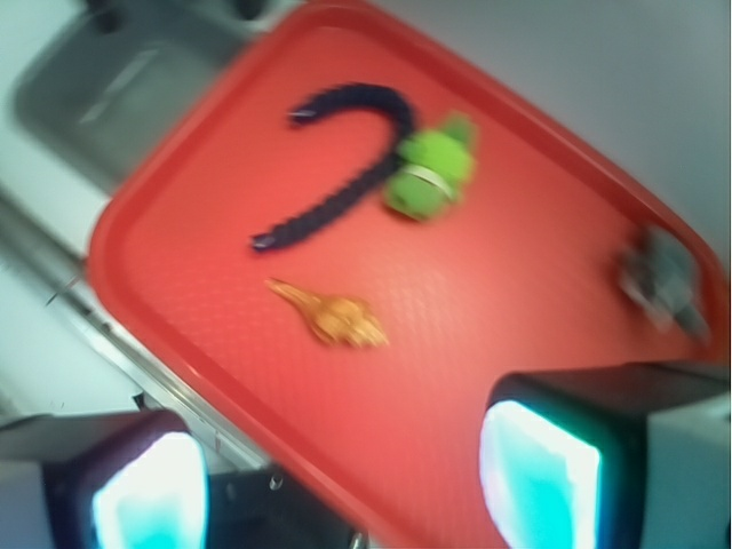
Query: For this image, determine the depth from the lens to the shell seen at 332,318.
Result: Close to 228 mm.
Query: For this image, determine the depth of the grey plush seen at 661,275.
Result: Close to 224 mm.
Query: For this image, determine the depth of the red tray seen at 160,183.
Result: Close to 264 mm.
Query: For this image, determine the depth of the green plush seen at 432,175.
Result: Close to 237 mm.
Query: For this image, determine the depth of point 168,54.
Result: Close to 286 mm.
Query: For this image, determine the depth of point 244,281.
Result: Close to 255 mm.
